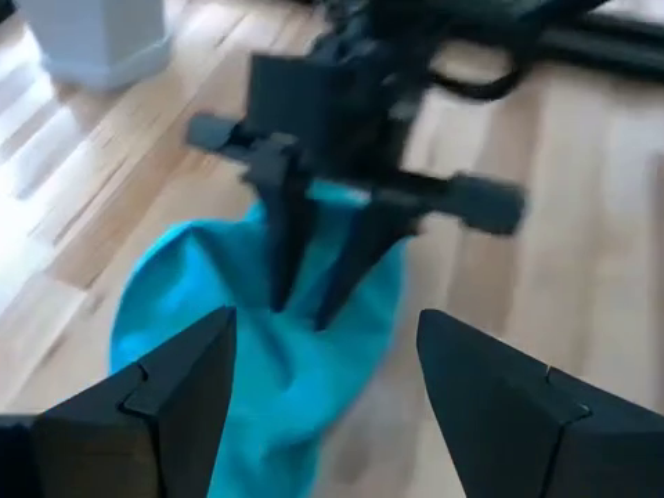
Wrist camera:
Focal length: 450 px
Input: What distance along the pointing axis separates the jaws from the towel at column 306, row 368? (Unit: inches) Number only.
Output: 4.7
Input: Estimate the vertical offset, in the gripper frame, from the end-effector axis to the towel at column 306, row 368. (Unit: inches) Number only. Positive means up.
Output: -3.7
